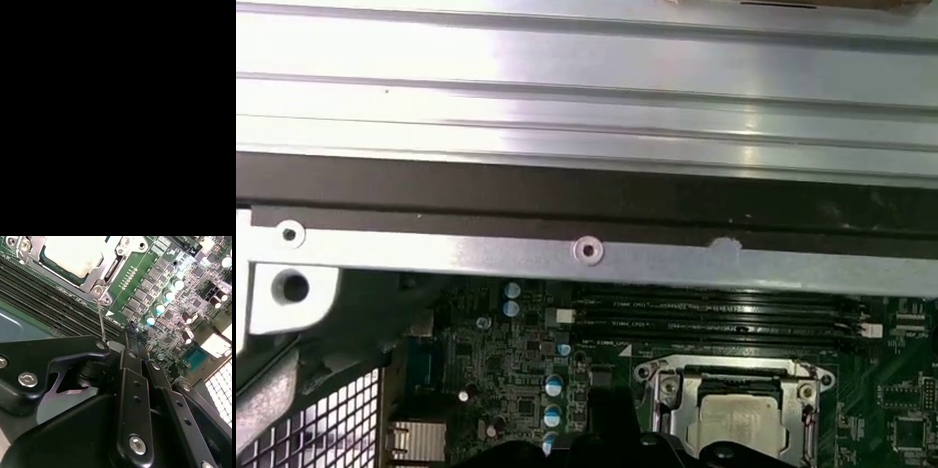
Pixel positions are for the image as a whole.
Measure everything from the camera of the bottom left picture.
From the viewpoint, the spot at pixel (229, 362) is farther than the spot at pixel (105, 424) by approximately twelve centimetres.
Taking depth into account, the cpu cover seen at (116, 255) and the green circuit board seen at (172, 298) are six centimetres apart.
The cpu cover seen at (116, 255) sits eighteen centimetres from the camera.
